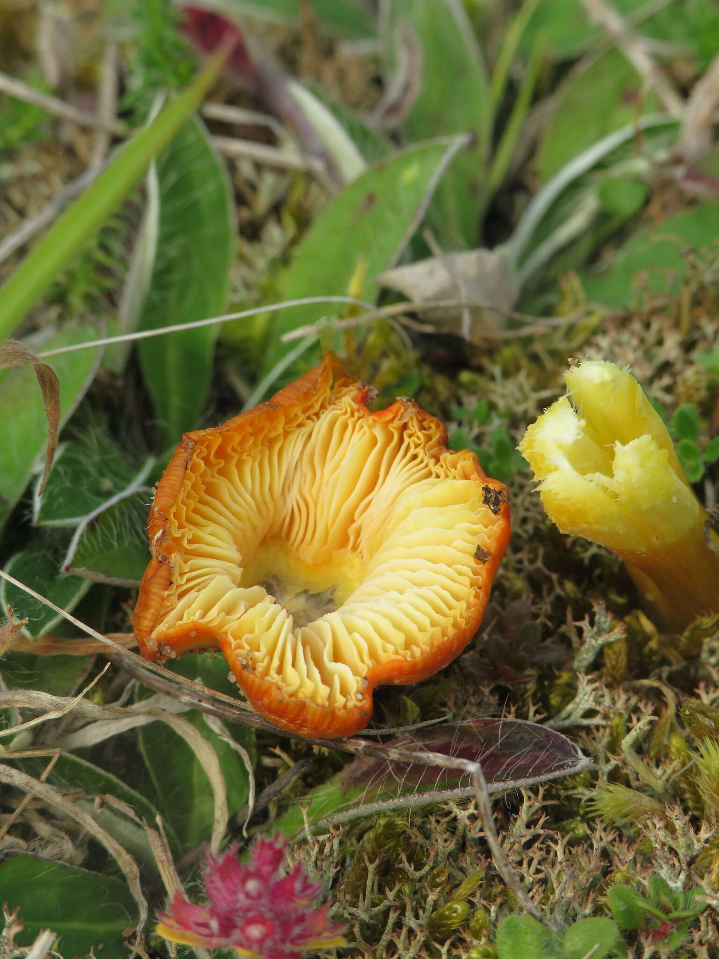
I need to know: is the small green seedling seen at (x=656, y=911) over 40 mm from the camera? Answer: Yes.
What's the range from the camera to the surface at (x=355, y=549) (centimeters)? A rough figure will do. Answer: Around 11 cm.
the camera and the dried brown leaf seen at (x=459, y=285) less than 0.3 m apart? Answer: Yes.
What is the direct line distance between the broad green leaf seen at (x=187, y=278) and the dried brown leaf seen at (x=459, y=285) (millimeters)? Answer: Straight line: 31 mm.
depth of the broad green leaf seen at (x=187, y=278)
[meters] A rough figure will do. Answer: 0.13 m.
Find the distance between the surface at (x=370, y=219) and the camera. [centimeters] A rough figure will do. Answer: Approximately 13 cm.
